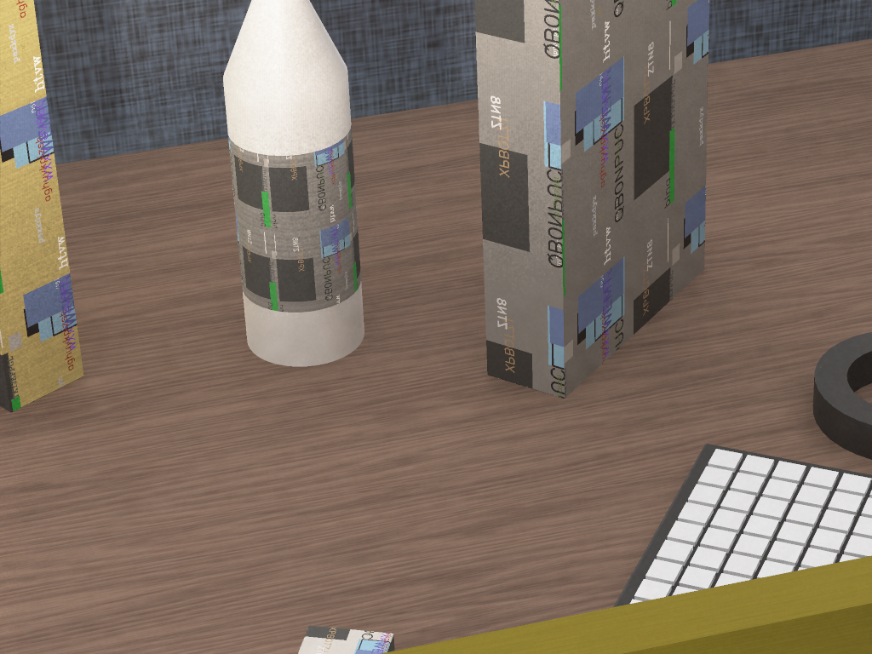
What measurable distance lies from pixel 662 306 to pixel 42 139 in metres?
0.417

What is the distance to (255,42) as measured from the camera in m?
1.481

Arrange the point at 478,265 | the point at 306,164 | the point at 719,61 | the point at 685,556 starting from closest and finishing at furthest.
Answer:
the point at 685,556 → the point at 306,164 → the point at 478,265 → the point at 719,61

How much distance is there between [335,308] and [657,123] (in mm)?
232

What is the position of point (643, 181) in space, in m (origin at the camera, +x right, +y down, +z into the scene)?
(0.129, -0.090, 1.547)

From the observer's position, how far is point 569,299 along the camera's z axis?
150.2 centimetres

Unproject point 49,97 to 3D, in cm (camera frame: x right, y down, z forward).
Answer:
(-28.8, -17.1, 185.8)

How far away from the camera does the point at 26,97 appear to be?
1.465 m

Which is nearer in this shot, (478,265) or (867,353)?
(867,353)

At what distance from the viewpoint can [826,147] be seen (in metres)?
1.806

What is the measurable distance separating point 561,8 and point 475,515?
293mm

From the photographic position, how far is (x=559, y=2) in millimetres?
1396

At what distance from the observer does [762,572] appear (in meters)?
1.346

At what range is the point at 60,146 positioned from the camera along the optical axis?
188.0 centimetres

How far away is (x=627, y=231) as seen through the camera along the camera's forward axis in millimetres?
1546

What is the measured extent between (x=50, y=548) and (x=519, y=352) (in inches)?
12.39

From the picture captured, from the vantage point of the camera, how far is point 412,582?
4.527ft

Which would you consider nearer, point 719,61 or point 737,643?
point 737,643

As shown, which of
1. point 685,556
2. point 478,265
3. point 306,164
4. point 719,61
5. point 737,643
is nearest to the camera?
point 737,643

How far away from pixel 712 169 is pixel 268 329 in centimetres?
38.8

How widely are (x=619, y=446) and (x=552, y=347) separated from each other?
7.8 centimetres

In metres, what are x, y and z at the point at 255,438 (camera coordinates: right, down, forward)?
(-0.110, 0.068, 1.509)

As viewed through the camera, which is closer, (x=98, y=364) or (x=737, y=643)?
(x=737, y=643)
